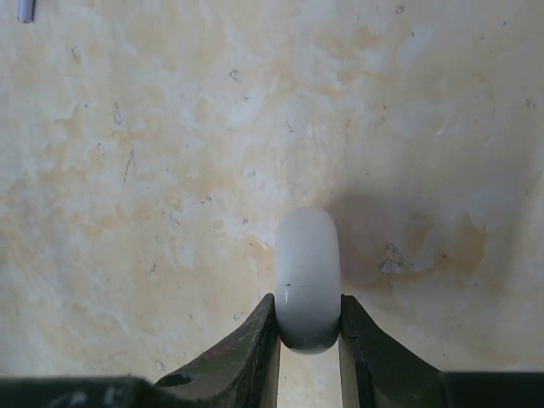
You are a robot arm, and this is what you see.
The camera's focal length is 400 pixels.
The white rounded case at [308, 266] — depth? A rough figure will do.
11 centimeters
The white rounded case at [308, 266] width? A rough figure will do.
2 centimeters
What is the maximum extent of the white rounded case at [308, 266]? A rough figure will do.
4 centimeters
